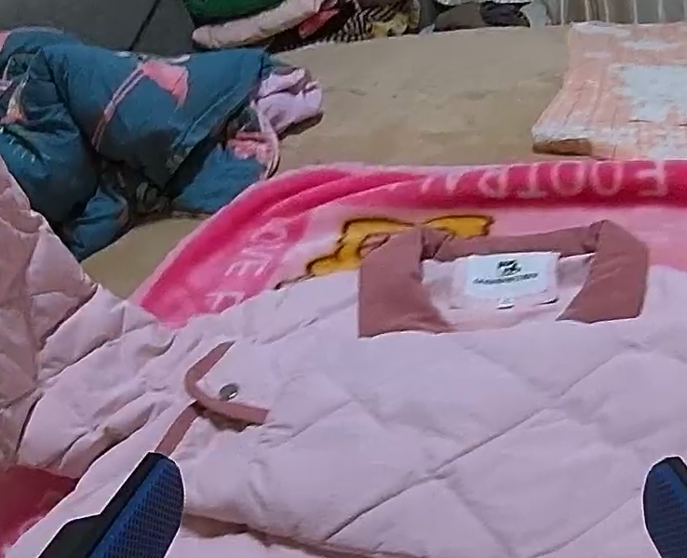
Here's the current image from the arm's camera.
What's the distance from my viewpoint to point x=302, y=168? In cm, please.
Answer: It's 82.5 cm away.
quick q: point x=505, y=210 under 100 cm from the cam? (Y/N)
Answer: Y.
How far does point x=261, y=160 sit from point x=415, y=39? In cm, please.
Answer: 89.8 cm or so.
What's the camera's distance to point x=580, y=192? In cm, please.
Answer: Point x=580, y=192 sits about 54.9 cm away.
